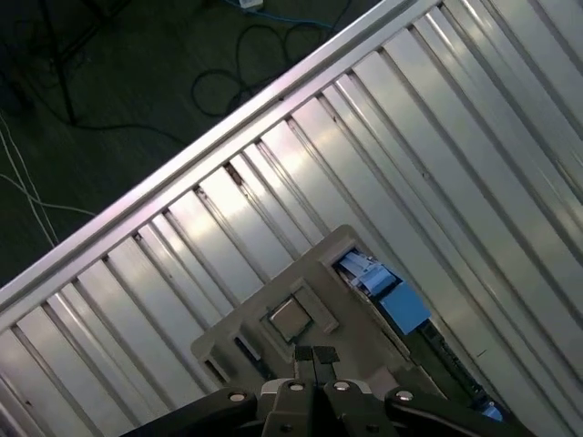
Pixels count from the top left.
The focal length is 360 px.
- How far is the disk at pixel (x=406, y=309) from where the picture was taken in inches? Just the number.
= 8.5
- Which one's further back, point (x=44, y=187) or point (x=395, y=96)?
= point (x=44, y=187)
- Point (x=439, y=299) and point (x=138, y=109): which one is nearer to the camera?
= point (x=439, y=299)
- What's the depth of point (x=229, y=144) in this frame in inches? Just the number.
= 14.7
